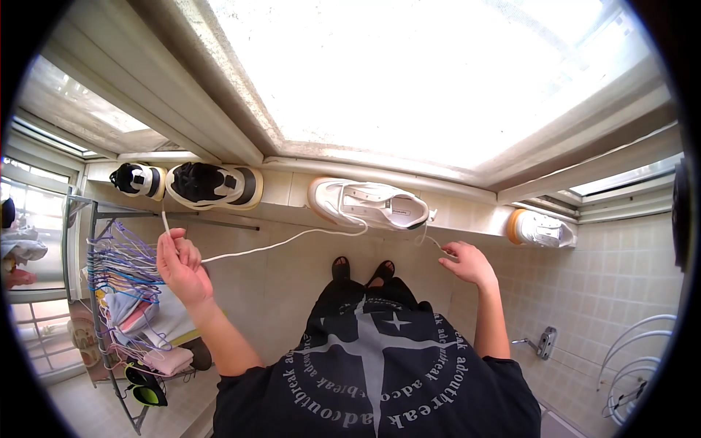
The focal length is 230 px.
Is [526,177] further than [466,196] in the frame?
No

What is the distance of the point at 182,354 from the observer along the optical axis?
59.5 centimetres

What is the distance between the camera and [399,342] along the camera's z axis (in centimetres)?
30.5

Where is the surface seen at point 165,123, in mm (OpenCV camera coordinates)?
(-306, -155, 271)

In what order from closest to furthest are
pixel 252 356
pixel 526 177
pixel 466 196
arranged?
pixel 526 177
pixel 252 356
pixel 466 196

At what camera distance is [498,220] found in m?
0.503

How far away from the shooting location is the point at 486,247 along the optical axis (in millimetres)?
1087

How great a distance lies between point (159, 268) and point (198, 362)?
1.120 meters

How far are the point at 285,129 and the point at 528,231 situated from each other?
0.610 m

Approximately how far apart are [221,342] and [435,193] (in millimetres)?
543

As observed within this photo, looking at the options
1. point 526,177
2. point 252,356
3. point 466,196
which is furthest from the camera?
point 466,196

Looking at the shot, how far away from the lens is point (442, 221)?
1.686ft

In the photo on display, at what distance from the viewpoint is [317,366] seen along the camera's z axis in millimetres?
279

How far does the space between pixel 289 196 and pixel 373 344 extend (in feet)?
1.202

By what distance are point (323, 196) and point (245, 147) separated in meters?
0.189

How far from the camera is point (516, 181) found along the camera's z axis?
35.0cm

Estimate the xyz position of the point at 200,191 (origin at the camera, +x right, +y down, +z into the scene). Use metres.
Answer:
(-0.292, -0.046, 0.391)

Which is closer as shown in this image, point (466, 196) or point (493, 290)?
point (493, 290)

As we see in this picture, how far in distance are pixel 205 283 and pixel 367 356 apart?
281 millimetres

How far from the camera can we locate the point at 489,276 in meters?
0.389

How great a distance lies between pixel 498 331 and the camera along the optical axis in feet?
1.155

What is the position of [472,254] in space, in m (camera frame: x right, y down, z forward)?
(0.282, 0.088, 0.435)
